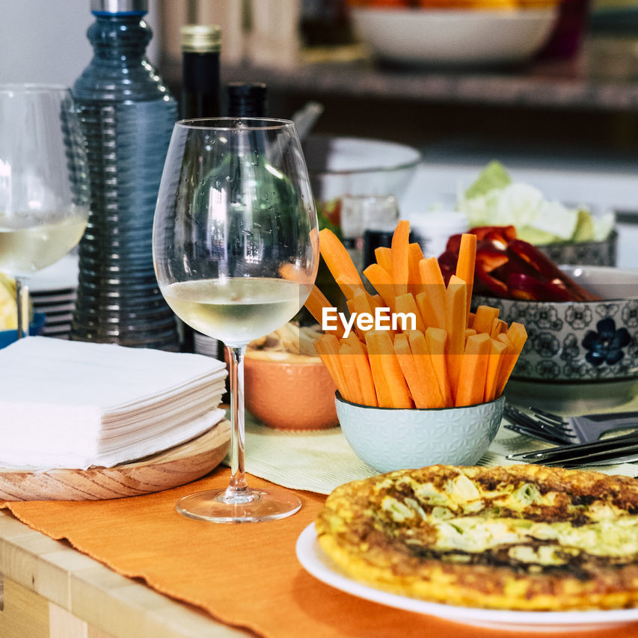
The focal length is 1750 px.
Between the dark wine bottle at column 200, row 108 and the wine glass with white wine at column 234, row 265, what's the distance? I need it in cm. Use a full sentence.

The 3D distance between the dark wine bottle at column 200, row 108 and the wine glass with white wine at column 234, row 265 comes to 32.1 cm.

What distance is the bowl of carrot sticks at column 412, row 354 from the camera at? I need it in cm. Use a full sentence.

Looking through the camera, the bowl of carrot sticks at column 412, row 354 is about 109.5 cm away.

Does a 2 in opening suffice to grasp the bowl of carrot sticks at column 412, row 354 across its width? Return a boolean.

False

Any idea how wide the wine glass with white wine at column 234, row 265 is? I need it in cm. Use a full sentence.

Measured across, the wine glass with white wine at column 234, row 265 comes to 9.9 cm.

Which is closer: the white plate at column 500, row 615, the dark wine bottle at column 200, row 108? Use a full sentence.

Of the white plate at column 500, row 615 and the dark wine bottle at column 200, row 108, the camera is closer to the white plate.

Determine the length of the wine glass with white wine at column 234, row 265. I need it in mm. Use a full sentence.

End to end, the wine glass with white wine at column 234, row 265 spans about 243 mm.

